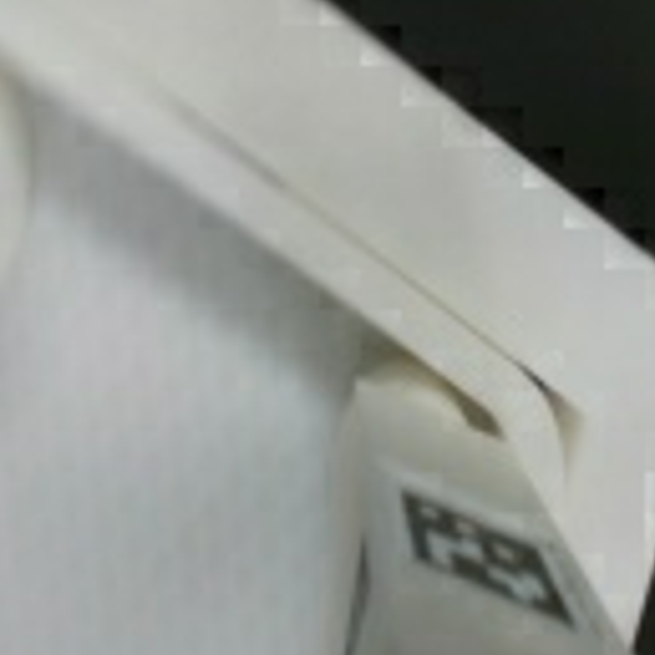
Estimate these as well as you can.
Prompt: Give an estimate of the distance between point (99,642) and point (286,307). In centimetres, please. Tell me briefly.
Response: Close to 5.9 centimetres.

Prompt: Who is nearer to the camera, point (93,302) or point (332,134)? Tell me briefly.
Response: Point (332,134), by the look of it.

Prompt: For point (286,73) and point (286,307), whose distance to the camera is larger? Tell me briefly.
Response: Probably point (286,307).

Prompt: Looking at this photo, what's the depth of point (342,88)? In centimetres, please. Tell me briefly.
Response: 14.9 centimetres, roughly.

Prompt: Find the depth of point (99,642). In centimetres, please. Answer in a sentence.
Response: I'd estimate 18.2 centimetres.

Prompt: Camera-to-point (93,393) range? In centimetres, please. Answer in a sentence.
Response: Its depth is about 17.8 centimetres.

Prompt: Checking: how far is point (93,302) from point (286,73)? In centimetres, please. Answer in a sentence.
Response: It comes to 5.5 centimetres.

